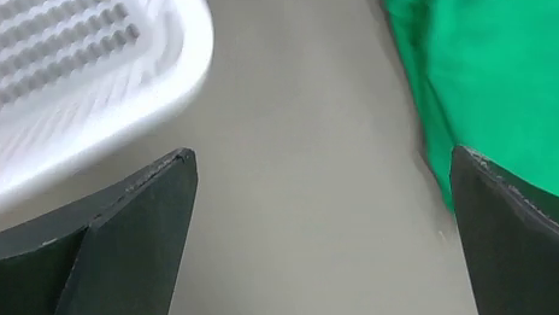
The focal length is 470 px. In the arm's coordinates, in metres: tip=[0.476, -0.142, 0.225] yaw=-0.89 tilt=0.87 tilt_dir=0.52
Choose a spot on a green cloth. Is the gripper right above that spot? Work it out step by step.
Green cloth: at (554, 68)
Spot straight below the gripper: (272, 121)
Gap right in the picture ≈ 0.217 m
Gap up in the picture ≈ 0.039 m
Picture right, in the arm's axes = (cos(yaw), sin(yaw)) = (cos(-0.89), sin(-0.89)) = (0.629, -0.777)
Picture up, in the arm's axes = (-sin(yaw), cos(yaw)) = (0.777, 0.629)
Move = gap right × picture right + gap up × picture up = 0.217 × (0.629, -0.777) + 0.039 × (0.777, 0.629) = (0.167, -0.144) m
New position = tip + move = (0.476, -0.142) + (0.167, -0.144) = (0.643, -0.286) m
Length of the move = √(0.167² + (-0.144)²) = 0.221 m
Lined up (within 0.02 m)? 0.221 ≥ 0.02, so no
